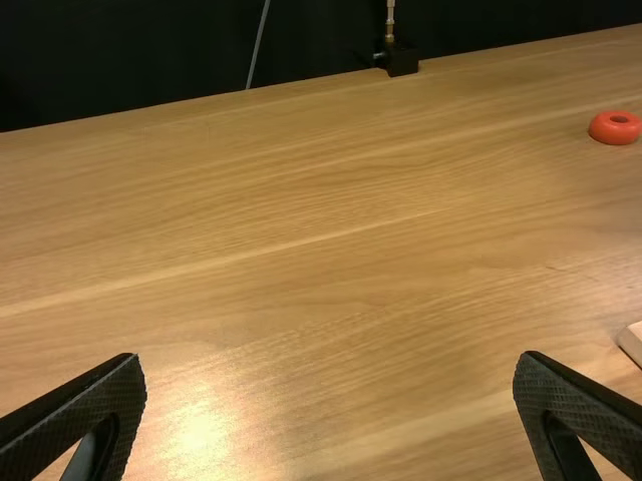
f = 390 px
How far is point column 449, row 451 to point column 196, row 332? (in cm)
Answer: 16.8 cm.
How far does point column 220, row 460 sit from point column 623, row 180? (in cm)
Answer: 39.0 cm.
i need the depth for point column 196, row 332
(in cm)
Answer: 26.0 cm.
